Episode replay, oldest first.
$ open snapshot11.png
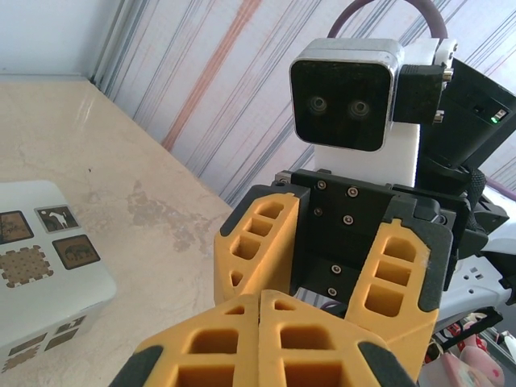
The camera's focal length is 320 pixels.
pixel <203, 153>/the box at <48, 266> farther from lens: Pixel <203, 153>.
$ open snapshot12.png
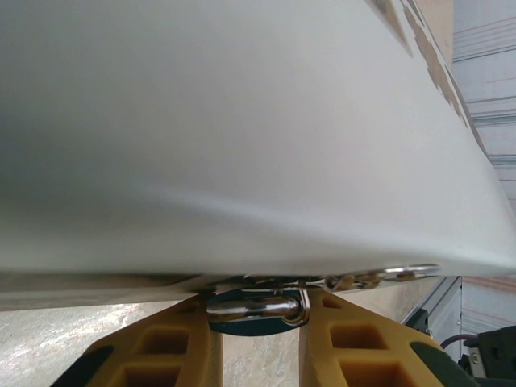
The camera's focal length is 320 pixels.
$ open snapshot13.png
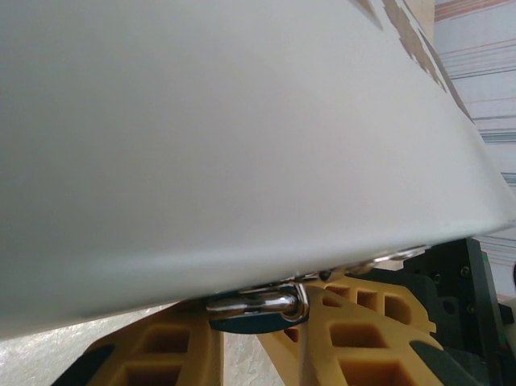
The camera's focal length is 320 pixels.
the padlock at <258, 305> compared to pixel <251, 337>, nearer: The padlock at <258, 305>.
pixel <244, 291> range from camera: 72 mm.
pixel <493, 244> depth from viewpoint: 561 mm.
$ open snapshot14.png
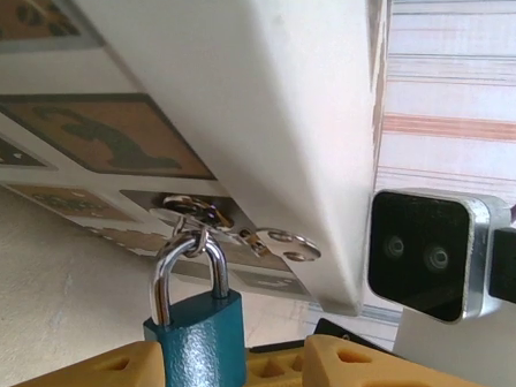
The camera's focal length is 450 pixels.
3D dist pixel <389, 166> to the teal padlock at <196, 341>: 665 mm.
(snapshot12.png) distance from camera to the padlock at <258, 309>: 69 mm.
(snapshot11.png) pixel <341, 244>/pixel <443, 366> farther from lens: Pixel <443, 366>.
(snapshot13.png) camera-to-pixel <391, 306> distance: 127 mm.
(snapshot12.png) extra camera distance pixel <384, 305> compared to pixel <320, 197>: 329 mm.
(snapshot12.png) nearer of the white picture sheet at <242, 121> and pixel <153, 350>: The white picture sheet at <242, 121>.
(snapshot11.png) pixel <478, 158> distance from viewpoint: 191 mm.
